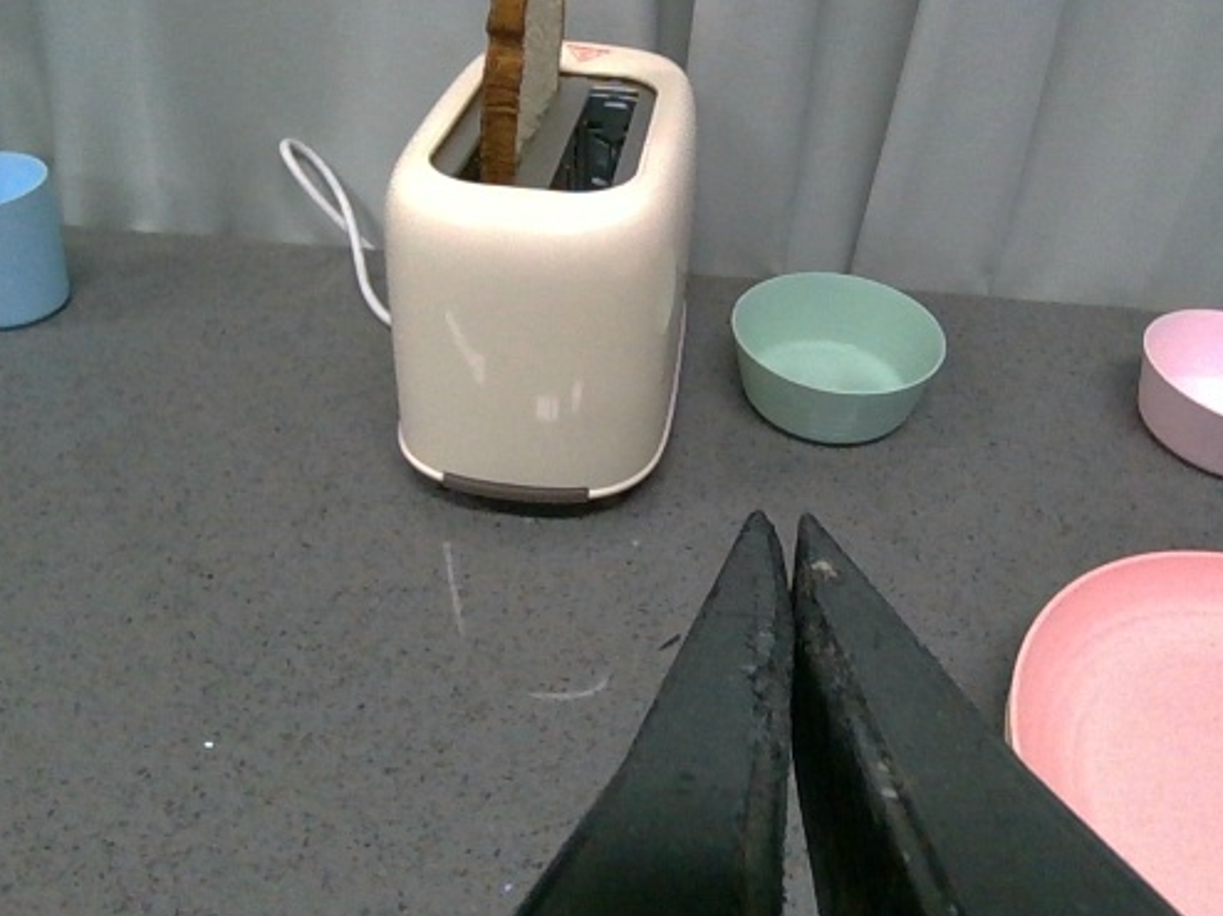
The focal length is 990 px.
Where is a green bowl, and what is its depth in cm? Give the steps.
Position in the image: (840, 355)
Edges: (738, 358), (942, 358)
Span in pixels = 942 - 738 = 204 px
Actual span ≈ 11.6 cm
Distance = focal length × actual span / span in pixels = 990 × 11.6 / 204 = 56.3 cm
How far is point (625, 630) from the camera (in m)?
0.425
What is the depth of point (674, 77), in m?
0.531
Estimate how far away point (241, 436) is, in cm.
51.4
